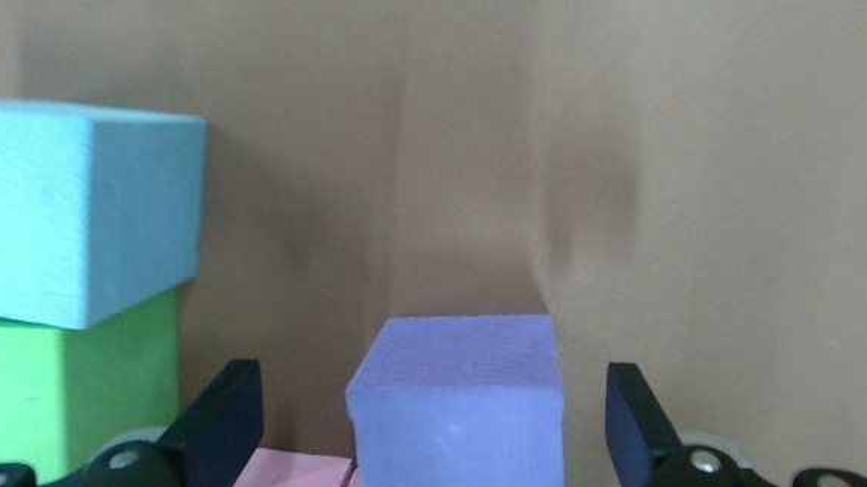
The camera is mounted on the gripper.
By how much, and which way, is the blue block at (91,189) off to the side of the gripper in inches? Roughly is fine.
left: 4 inches

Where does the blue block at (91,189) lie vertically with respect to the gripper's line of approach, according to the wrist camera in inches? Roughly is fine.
up: 2 inches

